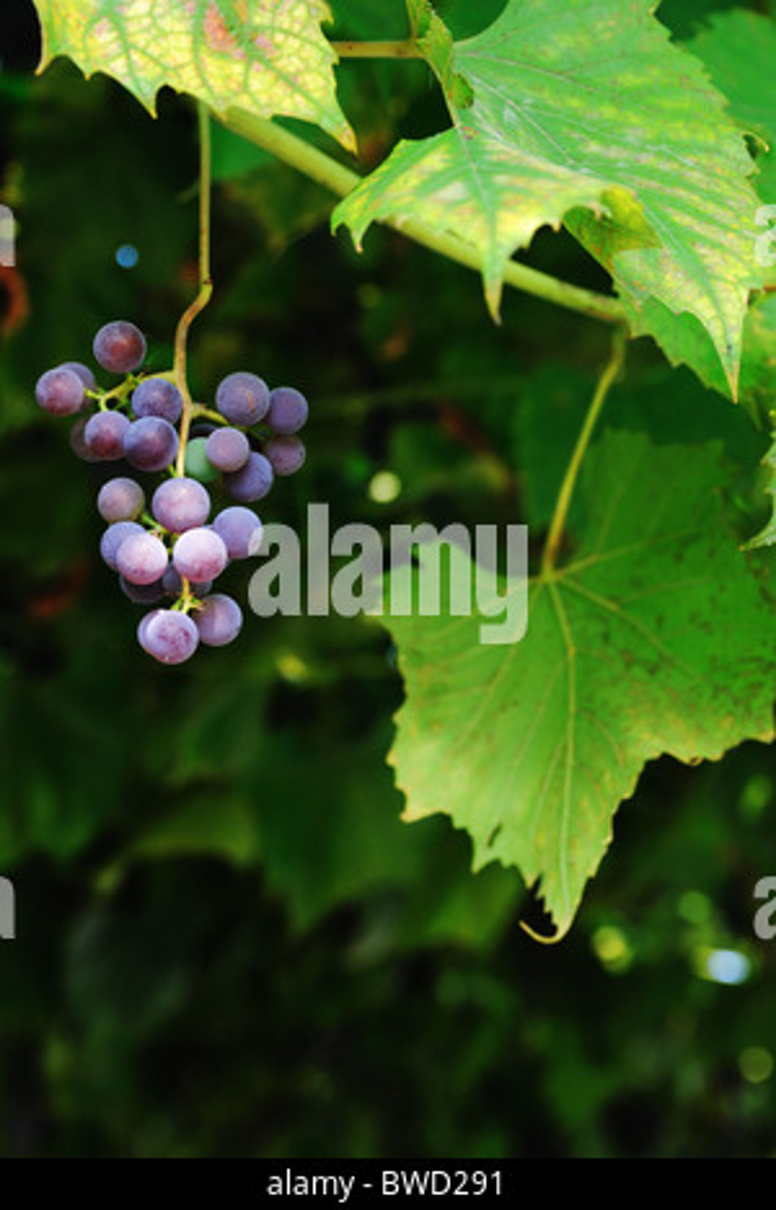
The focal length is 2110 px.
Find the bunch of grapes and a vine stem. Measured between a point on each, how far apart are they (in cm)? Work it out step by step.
Bunch of grapes: pixel (182, 500), depth: about 52.0 cm
Vine stem: pixel (412, 228), depth: about 60.5 cm
Gap across the image: about 10.0 cm
Depth gap = 60.5 - 52.0 = 8.5 cm
Straight-line distance = sqrt(gap across the image^2 + depth gap^2) = sqrt(10.0^2 + 8.5^2) = 13.1 cm
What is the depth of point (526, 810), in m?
0.621
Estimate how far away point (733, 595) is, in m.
0.622
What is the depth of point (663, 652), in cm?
63.2
